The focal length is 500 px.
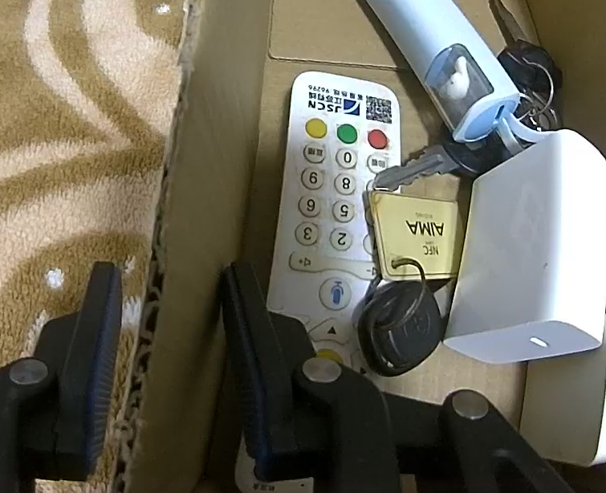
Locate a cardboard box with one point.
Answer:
(209, 108)

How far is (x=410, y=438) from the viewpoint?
0.076 meters

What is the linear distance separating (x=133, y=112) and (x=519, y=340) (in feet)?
0.594

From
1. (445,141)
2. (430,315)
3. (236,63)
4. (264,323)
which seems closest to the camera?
(264,323)

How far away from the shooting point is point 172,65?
8.42 inches

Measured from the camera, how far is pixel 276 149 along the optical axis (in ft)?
0.600

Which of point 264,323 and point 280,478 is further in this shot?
point 264,323

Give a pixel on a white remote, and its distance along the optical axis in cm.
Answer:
(330,205), 16.1 cm

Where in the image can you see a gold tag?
(418, 229)

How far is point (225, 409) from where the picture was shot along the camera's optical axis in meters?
0.155

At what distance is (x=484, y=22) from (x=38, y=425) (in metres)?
0.233

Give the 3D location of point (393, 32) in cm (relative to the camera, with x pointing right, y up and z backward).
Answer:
(4.0, 8.2, -18.4)

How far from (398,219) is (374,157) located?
0.075 feet

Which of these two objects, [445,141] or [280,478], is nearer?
[280,478]

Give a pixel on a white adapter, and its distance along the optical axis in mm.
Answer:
(538,253), 134 mm

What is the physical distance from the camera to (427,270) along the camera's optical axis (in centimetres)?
16.2

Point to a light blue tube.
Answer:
[418, 28]

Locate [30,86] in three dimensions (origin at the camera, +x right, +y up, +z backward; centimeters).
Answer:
(-13.4, 7.8, -21.0)

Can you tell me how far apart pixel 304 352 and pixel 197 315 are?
2.3cm

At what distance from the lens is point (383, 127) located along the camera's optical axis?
0.173 meters

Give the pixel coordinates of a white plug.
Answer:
[595,397]

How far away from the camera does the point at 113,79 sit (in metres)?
0.212

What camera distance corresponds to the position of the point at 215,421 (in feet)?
0.487
